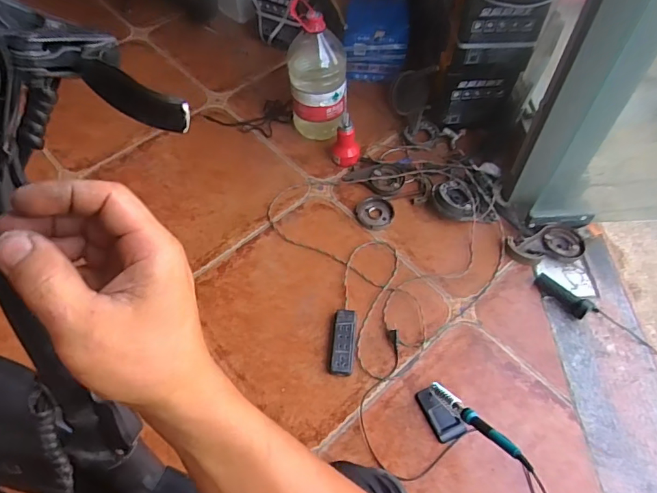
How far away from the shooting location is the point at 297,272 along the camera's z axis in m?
1.095

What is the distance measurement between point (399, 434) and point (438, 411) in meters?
0.090

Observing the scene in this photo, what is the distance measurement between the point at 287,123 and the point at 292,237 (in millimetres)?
386

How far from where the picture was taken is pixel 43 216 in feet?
0.753

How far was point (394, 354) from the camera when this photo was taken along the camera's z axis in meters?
0.994

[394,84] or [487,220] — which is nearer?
[487,220]

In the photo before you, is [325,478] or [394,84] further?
[394,84]

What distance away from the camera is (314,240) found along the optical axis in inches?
45.32

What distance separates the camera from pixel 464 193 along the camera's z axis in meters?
1.164

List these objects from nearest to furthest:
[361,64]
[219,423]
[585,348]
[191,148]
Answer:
[219,423], [585,348], [191,148], [361,64]

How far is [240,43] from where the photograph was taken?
61.86 inches

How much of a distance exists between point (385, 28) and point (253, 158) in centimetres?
50.4

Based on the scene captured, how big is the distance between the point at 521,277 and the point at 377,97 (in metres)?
0.696

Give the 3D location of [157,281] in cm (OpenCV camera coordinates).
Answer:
(-8.2, 1.7, 22.6)

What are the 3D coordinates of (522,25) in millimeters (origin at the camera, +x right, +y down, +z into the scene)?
(442, -505, 1067)

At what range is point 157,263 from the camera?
22.9cm

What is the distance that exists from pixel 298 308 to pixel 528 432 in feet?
1.705

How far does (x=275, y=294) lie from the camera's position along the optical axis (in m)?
1.065

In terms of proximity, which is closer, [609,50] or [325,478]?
[325,478]

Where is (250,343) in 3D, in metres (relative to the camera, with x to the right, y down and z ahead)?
(-0.165, 0.206, 0.995)

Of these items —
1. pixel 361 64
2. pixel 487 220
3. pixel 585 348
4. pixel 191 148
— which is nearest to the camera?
pixel 585 348

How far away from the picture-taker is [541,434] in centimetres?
88.7

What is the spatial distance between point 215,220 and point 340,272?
0.334 m
